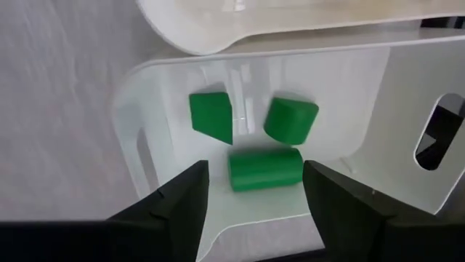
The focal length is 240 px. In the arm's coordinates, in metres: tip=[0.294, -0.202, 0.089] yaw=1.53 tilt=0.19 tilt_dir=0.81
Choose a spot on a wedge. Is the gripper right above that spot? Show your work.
Wedge: at (211, 117)
Where the gripper would land: (232, 107)
Error right in the picture ≈ -0.015 m
Error up in the picture ≈ -0.008 m
Picture right, in the arm's axes = (cos(yaw), sin(yaw)) = (cos(1.53), sin(1.53)) = (0.041, 0.999)
Picture up, in the arm's axes = (-sin(yaw), cos(yaw)) = (-0.999, 0.041)
Move = error right · picture right + error up · picture up = -0.015 · (0.041, 0.999) + (-0.008) · (-0.999, 0.041) = (0.007, -0.015) m
Goal = tip + move = (0.294, -0.202) + (0.007, -0.015) = (0.301, -0.217) m
Length of the move = √(0.007² + (-0.015)²) = 0.017 m
Lined up (within 0.02 m)? 0.017 < 0.02, so yes
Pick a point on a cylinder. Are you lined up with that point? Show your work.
Cylinder: at (265, 169)
Where the gripper would land: (232, 107)
Error right in the picture ≈ 0.028 m
Error up in the picture ≈ -0.055 m
Picture right, in the arm's axes = (cos(yaw), sin(yaw)) = (cos(1.53), sin(1.53)) = (0.041, 0.999)
Picture up, in the arm's axes = (-sin(yaw), cos(yaw)) = (-0.999, 0.041)
Move = error right · picture right + error up · picture up = 0.028 · (0.041, 0.999) + (-0.055) · (-0.999, 0.041) = (0.056, 0.026) m
Goal = tip + move = (0.294, -0.202) + (0.056, 0.026) = (0.350, -0.176) m
Length of the move = √(0.056² + 0.026²) = 0.062 m
Lined up (within 0.02 m)? 0.062 ≥ 0.02, so no
